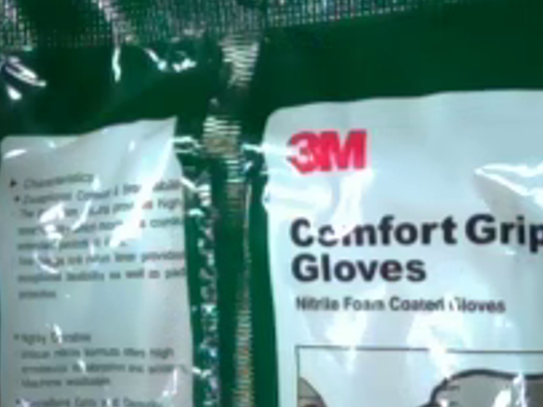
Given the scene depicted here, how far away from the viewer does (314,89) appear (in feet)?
0.57

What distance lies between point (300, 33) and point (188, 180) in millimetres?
38

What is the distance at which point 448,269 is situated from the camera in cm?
15.7

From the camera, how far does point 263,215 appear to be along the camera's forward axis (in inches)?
6.83

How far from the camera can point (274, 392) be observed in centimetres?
17.3

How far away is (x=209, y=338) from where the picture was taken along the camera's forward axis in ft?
0.59

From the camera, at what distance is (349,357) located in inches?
6.50

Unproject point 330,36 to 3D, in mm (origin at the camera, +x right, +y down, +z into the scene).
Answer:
(12, -33, 177)

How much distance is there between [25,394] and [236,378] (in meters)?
0.05

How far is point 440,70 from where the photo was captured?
0.548 feet

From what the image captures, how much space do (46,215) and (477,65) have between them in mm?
100

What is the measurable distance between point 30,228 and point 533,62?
11.5cm

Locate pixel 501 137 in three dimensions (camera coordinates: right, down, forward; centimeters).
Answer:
(4.3, -1.2, 16.0)

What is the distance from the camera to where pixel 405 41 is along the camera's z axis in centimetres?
17.1

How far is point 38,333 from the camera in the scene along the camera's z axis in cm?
19.7

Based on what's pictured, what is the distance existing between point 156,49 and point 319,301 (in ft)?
0.22

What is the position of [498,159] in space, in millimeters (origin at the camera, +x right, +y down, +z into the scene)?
(42, -8, 159)
